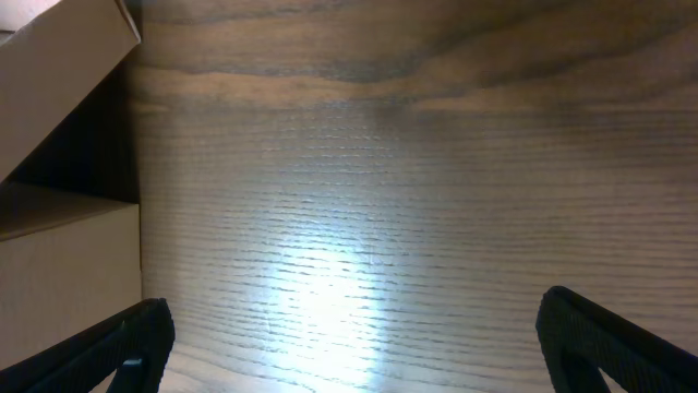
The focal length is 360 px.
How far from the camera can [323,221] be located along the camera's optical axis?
195 millimetres

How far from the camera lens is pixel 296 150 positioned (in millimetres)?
191

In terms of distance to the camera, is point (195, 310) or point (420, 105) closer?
point (420, 105)

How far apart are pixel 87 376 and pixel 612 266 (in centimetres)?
19.9

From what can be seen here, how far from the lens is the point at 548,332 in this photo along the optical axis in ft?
0.26

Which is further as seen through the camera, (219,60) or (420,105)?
(219,60)

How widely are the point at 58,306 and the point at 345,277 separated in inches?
5.83

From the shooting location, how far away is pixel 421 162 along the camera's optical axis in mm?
176

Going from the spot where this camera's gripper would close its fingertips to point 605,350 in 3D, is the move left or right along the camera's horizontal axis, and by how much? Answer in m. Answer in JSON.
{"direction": "right", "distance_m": 0.047}

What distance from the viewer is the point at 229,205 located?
0.21m

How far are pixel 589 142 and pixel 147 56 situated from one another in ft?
0.77

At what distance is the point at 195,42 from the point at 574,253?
0.22 meters

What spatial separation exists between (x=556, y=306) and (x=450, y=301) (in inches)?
4.47

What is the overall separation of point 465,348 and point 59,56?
0.800ft

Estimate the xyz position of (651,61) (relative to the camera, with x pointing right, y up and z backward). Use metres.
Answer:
(0.127, 0.056, -0.146)

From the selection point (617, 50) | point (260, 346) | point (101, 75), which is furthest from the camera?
point (260, 346)

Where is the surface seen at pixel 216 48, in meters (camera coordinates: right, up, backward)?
(-0.070, 0.079, -0.191)

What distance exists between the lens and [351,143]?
0.601 feet

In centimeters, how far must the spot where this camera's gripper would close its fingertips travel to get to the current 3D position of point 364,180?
10.0

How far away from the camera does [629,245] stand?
0.528 feet

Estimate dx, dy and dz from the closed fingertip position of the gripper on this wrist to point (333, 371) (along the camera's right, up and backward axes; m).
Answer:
(-0.007, -0.071, -0.117)

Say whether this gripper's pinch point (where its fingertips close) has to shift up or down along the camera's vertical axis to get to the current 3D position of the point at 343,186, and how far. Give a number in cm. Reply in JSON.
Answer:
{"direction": "up", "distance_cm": 4.0}

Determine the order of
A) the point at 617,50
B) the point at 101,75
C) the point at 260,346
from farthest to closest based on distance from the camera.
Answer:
1. the point at 260,346
2. the point at 101,75
3. the point at 617,50

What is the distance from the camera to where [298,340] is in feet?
0.70

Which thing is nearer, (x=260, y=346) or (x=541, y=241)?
(x=541, y=241)

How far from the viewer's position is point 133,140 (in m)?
0.21

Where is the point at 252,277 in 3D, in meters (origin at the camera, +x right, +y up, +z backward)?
(-0.056, -0.050, -0.213)
